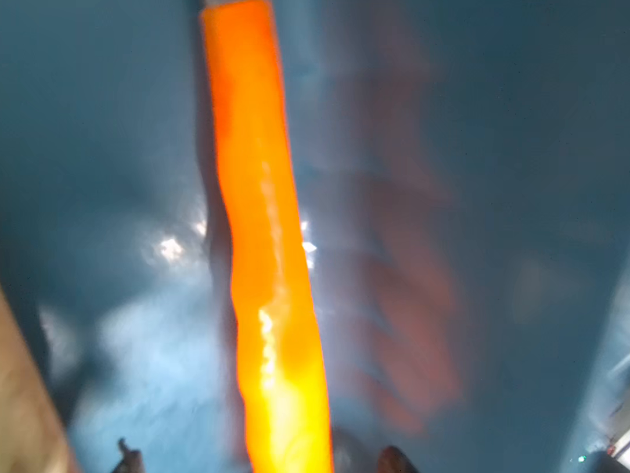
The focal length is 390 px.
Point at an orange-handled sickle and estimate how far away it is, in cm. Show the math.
Position in the image: (260, 199)
Edge pixels: (231, 270), (307, 262)
Span in the image = sqrt((307 - 231)^2 + (270 - 262)^2) = 76 px
Physical span ≈ 1.9 cm
Depth = focal length * physical span / span in the image = 390 * 1.9 / 76 = 9.8 cm
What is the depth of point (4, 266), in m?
0.08
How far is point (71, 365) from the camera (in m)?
0.10
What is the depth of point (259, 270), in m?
0.10
